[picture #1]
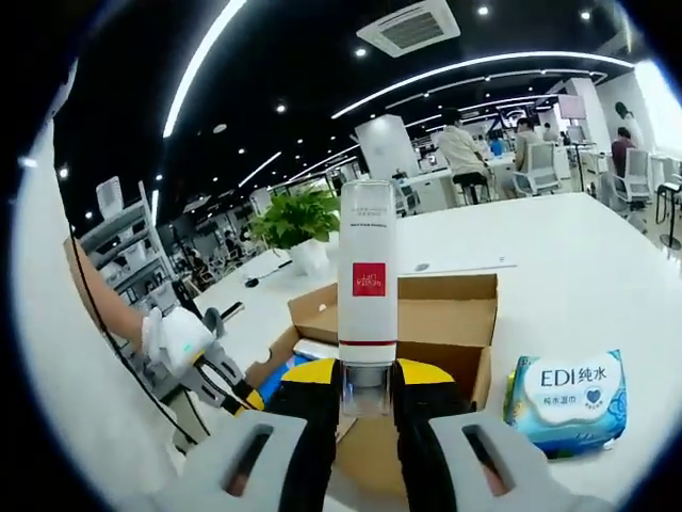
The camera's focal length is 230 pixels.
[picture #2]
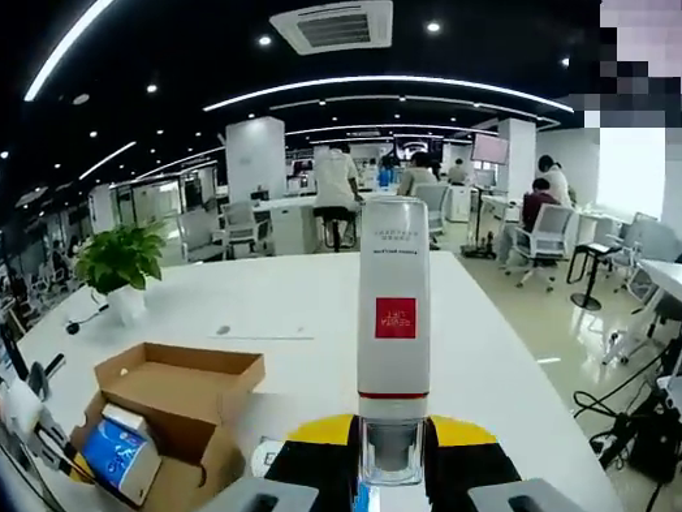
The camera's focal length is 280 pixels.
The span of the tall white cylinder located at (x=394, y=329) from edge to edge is 2.7 cm.
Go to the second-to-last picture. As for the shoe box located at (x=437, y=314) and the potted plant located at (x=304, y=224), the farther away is the potted plant.
